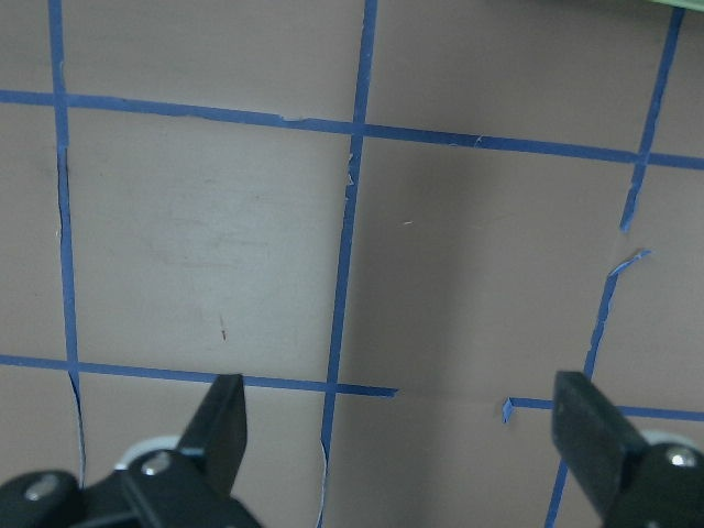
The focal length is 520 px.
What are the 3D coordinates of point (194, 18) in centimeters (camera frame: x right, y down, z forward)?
(-12.8, -18.8, 39.5)

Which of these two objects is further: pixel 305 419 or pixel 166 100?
pixel 305 419

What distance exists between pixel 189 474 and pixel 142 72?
1.272 ft

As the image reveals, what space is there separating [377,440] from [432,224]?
0.717 ft

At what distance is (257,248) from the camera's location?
444mm

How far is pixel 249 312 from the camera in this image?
0.461m

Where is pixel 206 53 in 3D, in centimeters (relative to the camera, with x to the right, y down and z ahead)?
(-12.1, -16.3, 40.2)

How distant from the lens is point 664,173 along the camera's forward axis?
0.434m

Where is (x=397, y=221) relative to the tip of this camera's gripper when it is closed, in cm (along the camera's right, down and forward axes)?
(2.0, -7.3, 28.2)

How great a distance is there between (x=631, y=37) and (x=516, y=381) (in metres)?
0.308

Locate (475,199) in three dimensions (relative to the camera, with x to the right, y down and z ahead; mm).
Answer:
(98, -53, 437)

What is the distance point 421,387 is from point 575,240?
0.193 metres

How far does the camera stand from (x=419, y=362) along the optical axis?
1.569 feet

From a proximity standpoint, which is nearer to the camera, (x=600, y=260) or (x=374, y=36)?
(x=374, y=36)

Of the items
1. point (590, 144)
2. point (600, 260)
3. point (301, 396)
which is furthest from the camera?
point (301, 396)

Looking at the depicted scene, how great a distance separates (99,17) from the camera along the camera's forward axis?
39.3 cm

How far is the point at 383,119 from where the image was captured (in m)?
0.418

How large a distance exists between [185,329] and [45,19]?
0.271 m

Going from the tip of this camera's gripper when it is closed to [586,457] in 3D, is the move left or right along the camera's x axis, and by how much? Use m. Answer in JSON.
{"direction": "right", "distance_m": 0.042}

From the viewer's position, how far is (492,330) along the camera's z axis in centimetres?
47.1

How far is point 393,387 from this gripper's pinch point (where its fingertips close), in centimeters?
33.6

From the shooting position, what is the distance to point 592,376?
48.6 cm

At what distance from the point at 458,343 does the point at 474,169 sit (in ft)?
0.520

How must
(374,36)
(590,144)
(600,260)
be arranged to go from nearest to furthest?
(374,36)
(590,144)
(600,260)

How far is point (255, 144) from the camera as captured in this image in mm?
421

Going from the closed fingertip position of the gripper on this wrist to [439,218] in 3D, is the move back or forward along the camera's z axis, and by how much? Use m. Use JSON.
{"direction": "forward", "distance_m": 0.282}

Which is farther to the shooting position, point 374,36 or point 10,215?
point 10,215
